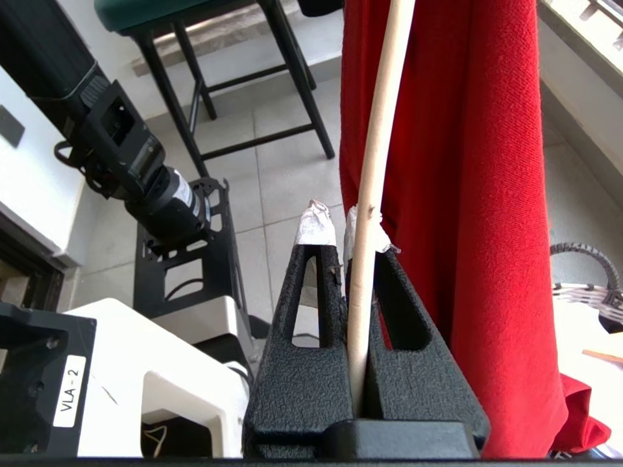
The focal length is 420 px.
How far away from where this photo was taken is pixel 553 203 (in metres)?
1.035

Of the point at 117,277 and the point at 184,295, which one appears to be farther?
the point at 117,277

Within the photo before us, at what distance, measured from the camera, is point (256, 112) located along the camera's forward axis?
1569 millimetres

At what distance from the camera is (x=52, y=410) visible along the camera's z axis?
225 millimetres

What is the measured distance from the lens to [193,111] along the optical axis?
4.373 feet

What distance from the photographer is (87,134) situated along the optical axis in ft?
1.466

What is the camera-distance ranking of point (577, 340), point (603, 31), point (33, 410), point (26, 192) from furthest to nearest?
point (26, 192) > point (603, 31) > point (577, 340) > point (33, 410)

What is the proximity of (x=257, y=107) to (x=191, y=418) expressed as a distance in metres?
1.352

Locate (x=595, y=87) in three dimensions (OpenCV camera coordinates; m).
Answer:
(0.633, -0.326, 0.942)

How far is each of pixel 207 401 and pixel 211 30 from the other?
137.1 cm

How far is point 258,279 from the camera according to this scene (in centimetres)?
112.7

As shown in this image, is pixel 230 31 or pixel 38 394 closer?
pixel 38 394

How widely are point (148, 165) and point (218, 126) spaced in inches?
43.64

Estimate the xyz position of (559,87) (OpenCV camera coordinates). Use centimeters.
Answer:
(63.6, -37.6, 108.5)

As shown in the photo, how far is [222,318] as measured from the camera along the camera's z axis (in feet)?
1.672

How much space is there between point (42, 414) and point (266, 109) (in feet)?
4.763

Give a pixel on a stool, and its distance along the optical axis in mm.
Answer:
[250,78], 1561 mm

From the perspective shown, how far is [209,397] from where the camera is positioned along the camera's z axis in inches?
15.05
